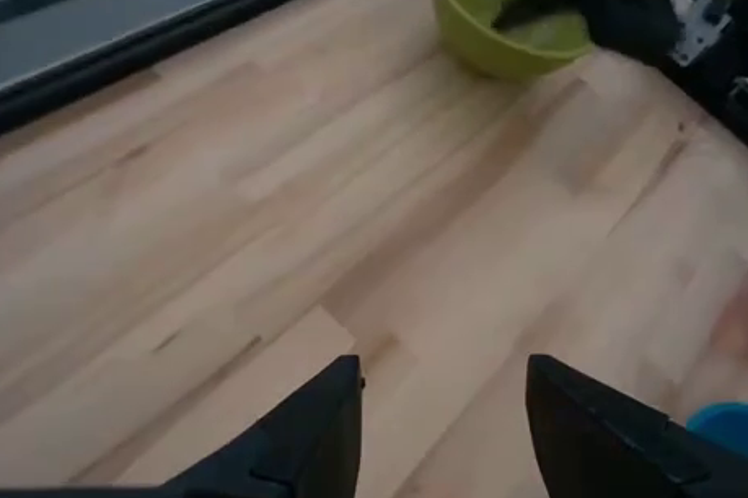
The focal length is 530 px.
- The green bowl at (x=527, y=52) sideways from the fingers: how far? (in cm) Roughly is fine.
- The TCP must translate sideways to align with the green bowl at (x=527, y=52), by 10 centimeters right.
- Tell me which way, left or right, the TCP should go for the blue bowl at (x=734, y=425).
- To reach the blue bowl at (x=734, y=425), the hand has to go right.
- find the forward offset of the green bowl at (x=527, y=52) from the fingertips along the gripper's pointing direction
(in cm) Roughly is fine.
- Projected onto the approach axis, the distance from the fingertips to the green bowl at (x=527, y=52) comes to 42 centimeters.
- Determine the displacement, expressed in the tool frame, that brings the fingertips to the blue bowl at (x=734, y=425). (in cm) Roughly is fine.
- The fingertips will meet the blue bowl at (x=734, y=425) after a gripper-frame move of 24 centimeters right, 18 centimeters down and 24 centimeters forward.
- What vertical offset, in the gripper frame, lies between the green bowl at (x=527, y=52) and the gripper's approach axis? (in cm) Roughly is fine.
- In the eye-in-hand camera, the up/down gap between the gripper's aim and the green bowl at (x=527, y=52) is 9 centimeters up.
